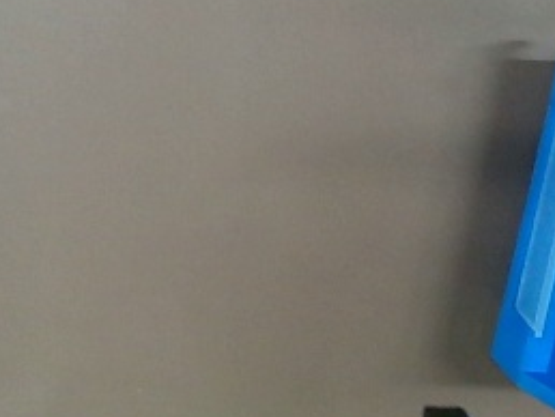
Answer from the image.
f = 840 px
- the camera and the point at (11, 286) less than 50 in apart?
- Yes.
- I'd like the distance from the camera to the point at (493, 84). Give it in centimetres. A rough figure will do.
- 60 cm.
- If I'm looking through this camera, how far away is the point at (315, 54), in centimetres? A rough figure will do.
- 58 cm.
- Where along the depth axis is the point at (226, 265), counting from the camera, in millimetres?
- 639 mm.
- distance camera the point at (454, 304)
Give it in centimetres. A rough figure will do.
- 66 cm.
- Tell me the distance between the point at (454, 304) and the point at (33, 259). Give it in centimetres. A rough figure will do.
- 33 cm.
